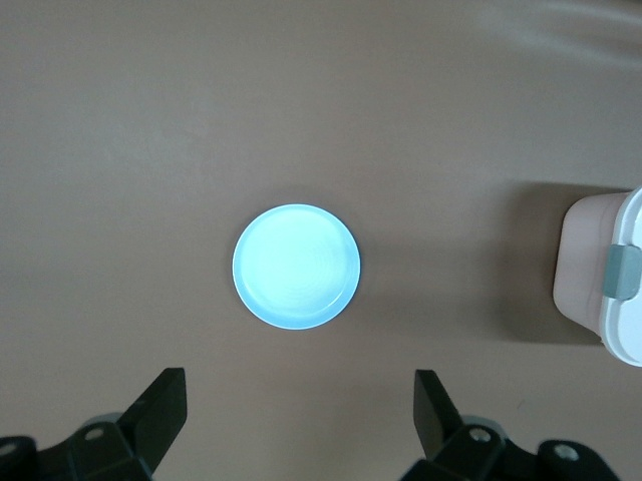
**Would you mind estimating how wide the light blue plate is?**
18.5 cm.

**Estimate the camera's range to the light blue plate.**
58.1 cm.

